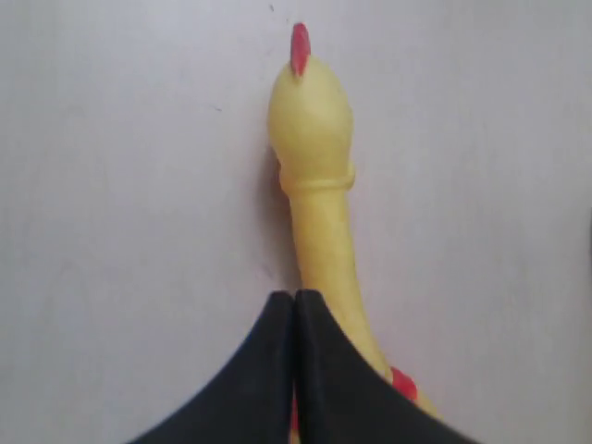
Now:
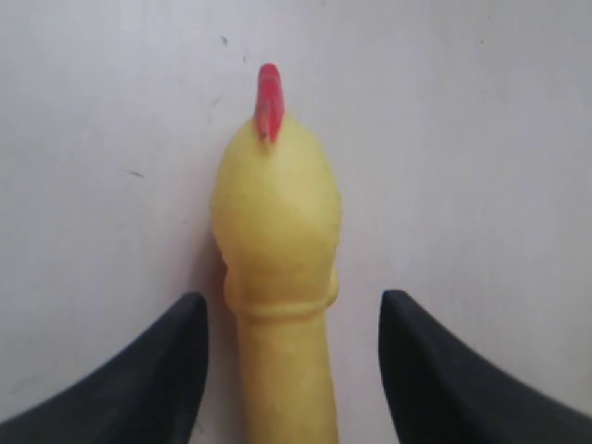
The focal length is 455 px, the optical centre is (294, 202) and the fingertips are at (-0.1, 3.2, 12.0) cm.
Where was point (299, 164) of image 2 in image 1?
[319, 88]
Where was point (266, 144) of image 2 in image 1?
[297, 76]
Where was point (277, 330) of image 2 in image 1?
[313, 197]
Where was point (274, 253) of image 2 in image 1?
[306, 146]
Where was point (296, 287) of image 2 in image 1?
[322, 169]
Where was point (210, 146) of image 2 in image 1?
[263, 87]
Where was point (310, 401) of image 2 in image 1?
[334, 239]
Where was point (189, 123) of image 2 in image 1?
[248, 71]
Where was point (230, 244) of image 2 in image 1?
[279, 145]
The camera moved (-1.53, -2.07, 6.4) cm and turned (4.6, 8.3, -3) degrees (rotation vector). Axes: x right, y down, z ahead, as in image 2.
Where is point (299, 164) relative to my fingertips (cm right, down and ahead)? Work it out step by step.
Match in image 1: (319, 88)
Lens distortion: small
Corrected for the turn = (319, 88) rotated by (-4.6, -8.3, 3) degrees = (258, 126)
Shift in x = 258 - 299 = -41 px
Pixels from centre = 258 - 294 = -36 px
Depth = (focal length * move right - pixels from centre * move ahead) / shift = (455 * (-1.53) - (-36) * 6.4) / (-41) = (-696.15 - (-230.4)) / (-41) = -465.75 / (-41) = 11.4 cm
Right of the camera = (x - centre x) * depth / focal length = (299 - 294) * 11.4 / 455 = 0.1 cm
Down from the camera = (y - centre y) * depth / focal length = (164 - 202) * 11.4 / 455 = -1.0 cm
From the fingertips = (right, down, depth) - fingertips = (0.1, -1.0, 11.4) - (-0.1, 3.2, 12.0) = (0.2, -4.2, -0.6) cm
If I closed now, would that point be between the fingertips? no
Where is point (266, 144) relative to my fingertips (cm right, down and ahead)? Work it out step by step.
Match in image 1: (297, 76)
Lens distortion: small
Corrected for the turn = (297, 76) rotated by (-4.6, -8.3, 3) degrees = (237, 112)
Shift in y = 112 - 144 = -32 px
Pixels from centre = 112 - 202 = -90 px
Depth = (focal length * move down - pixels from centre * move ahead) / shift = (455 * (-2.07) - (-90) * 6.4) / (-32) = (-941.85 - (-576)) / (-32) = -365.85 / (-32) = 11.4 cm
Right of the camera = (x - centre x) * depth / focal length = (266 - 294) * 11.4 / 455 = -0.7 cm
Down from the camera = (y - centre y) * depth / focal length = (144 - 202) * 11.4 / 455 = -1.5 cm
From the fingertips = (right, down, depth) - fingertips = (-0.7, -1.5, 11.4) - (-0.1, 3.2, 12.0) = (-0.6, -4.7, -0.6) cm
If I closed now, would that point be between the fingertips? no
